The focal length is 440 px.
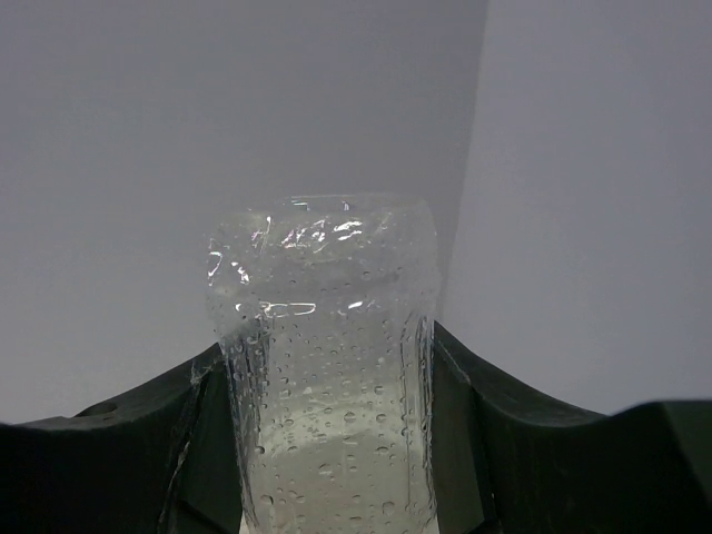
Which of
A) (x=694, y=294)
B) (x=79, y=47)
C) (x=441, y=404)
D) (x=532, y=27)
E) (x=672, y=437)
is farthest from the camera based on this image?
(x=532, y=27)

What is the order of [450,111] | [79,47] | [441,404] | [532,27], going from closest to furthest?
[441,404]
[79,47]
[532,27]
[450,111]

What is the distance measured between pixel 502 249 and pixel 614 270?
0.492 ft

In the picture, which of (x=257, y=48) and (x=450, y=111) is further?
(x=450, y=111)

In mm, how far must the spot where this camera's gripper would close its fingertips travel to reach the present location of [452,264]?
456

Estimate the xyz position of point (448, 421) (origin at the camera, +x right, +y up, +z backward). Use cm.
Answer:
(2.0, -3.3, -9.6)

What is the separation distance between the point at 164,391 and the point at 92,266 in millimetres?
409

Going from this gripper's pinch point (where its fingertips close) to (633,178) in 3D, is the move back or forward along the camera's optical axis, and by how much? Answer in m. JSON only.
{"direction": "forward", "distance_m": 0.163}

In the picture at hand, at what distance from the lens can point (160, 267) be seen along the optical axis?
1.481 feet

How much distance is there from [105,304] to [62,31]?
257 millimetres

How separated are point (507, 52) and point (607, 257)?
0.21 m

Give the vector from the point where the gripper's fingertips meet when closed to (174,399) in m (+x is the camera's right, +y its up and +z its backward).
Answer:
(-0.029, -0.005, 0.068)

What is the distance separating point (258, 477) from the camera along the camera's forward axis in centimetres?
11.5

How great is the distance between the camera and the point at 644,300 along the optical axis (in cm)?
32.2

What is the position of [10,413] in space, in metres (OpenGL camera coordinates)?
(-0.399, -0.164, -0.499)

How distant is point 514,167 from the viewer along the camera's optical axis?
1.437ft

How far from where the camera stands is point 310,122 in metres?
0.41

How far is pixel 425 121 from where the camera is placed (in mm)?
445

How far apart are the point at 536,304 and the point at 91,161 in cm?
43.5

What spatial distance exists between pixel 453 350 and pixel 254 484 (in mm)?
63

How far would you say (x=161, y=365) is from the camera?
52.8 cm

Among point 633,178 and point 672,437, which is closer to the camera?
point 672,437

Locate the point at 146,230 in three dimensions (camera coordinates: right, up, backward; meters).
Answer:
(-0.206, 0.038, -0.425)

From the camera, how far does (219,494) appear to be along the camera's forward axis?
9.7 cm

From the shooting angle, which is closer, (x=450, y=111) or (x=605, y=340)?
(x=605, y=340)

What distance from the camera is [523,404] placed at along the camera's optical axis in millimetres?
76

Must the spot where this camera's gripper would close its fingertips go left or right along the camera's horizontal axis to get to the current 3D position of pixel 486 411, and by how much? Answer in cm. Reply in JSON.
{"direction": "right", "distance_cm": 2.6}
